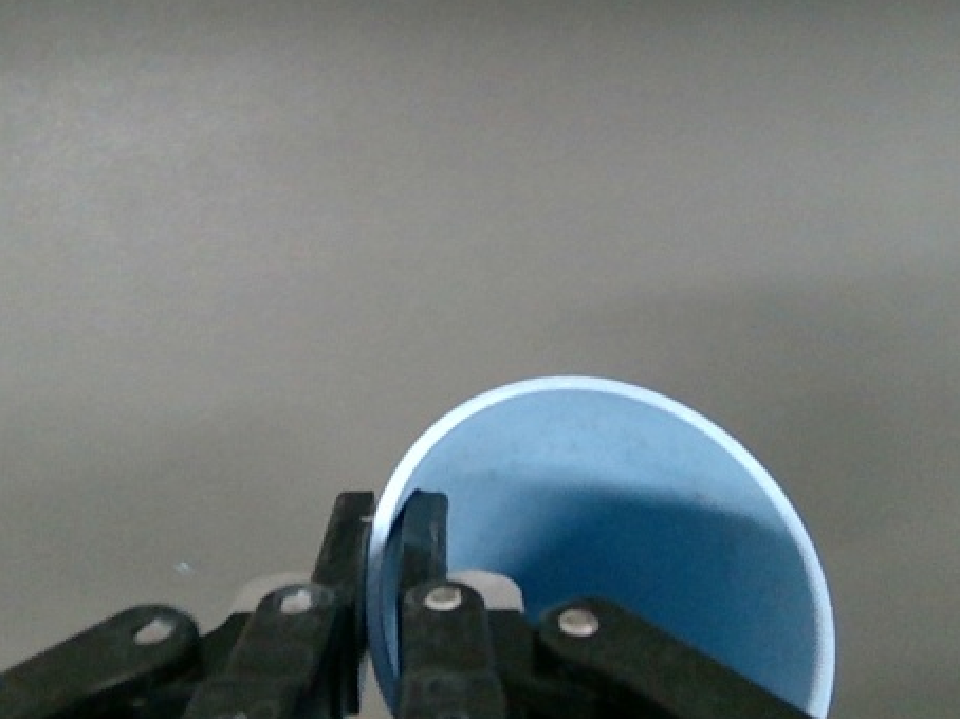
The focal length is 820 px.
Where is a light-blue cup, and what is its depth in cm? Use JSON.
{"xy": [591, 485], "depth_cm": 17.9}
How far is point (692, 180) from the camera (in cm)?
42.0
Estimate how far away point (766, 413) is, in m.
0.429
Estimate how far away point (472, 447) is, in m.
0.168
